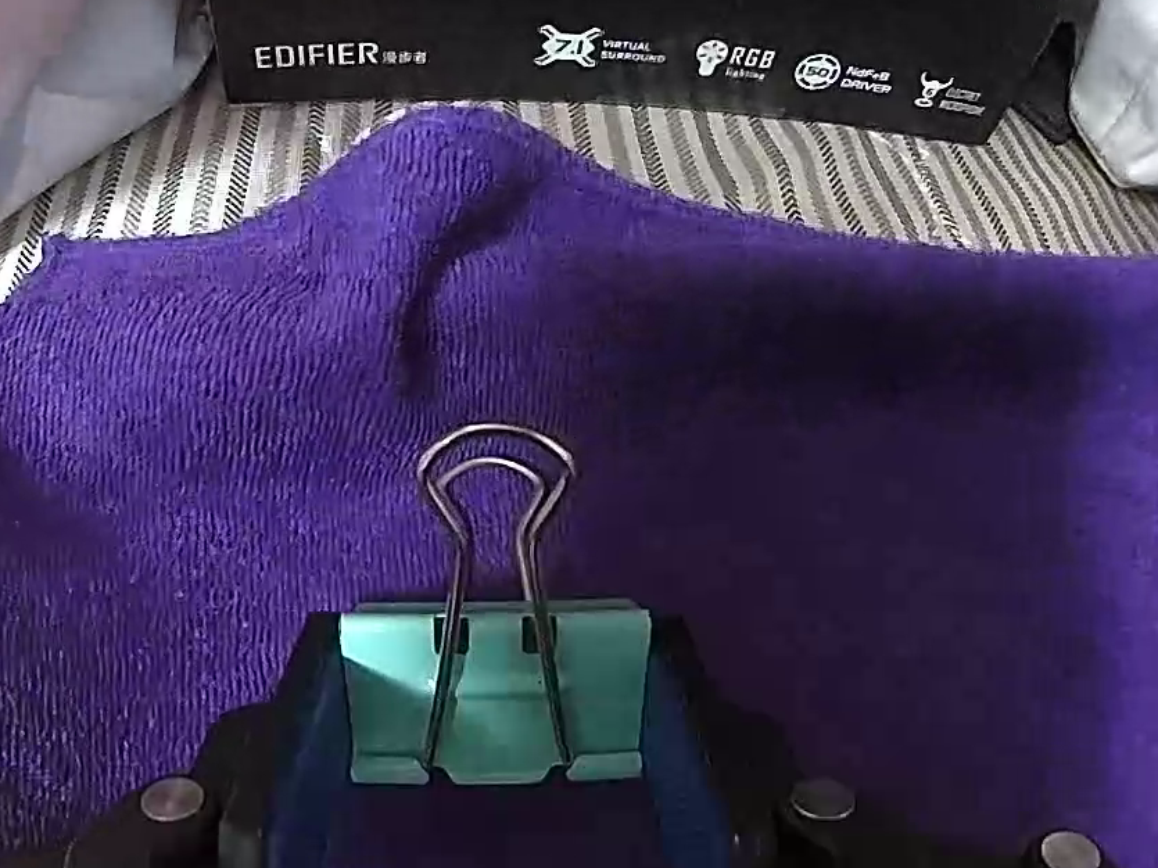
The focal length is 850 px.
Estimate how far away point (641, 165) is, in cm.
19.2
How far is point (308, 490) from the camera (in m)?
0.126
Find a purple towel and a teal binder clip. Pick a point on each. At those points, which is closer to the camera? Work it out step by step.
Purple towel: pixel (927, 519), depth: about 14.4 cm
Teal binder clip: pixel (480, 693), depth: about 11.2 cm
Depths: 11.2 < 14.4
Closer to the camera: teal binder clip
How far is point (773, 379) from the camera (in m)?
0.140
